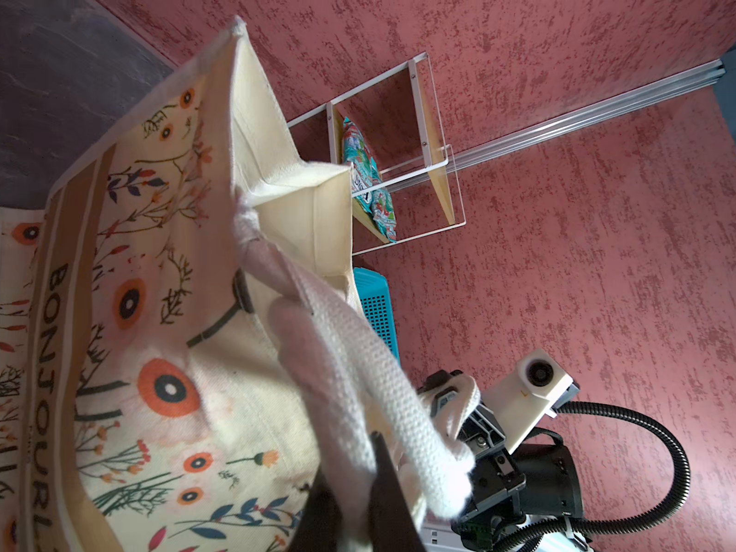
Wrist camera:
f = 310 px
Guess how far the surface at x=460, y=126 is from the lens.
Roughly 78.0 cm.
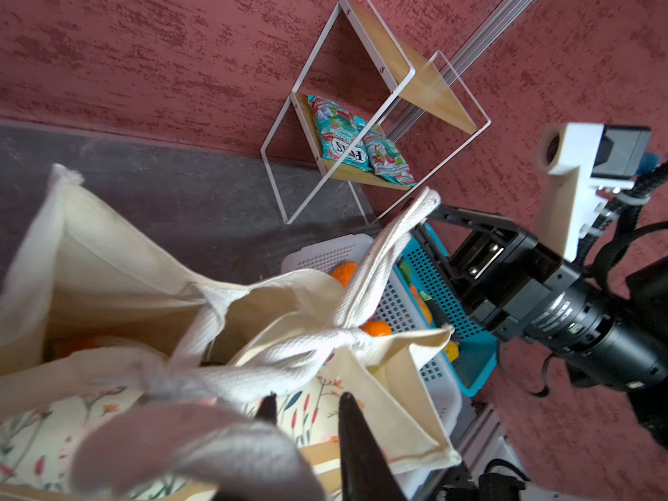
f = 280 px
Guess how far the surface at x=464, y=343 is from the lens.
Roughly 77.4 cm.
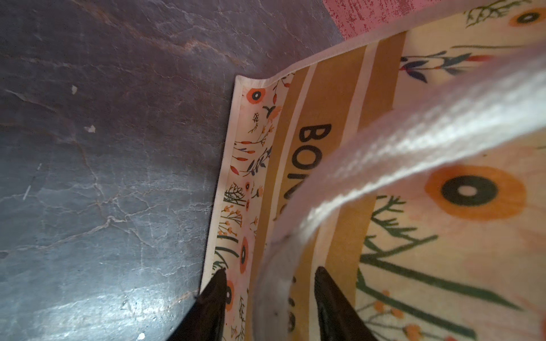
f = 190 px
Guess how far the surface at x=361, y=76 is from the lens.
Roughly 15.0 cm.
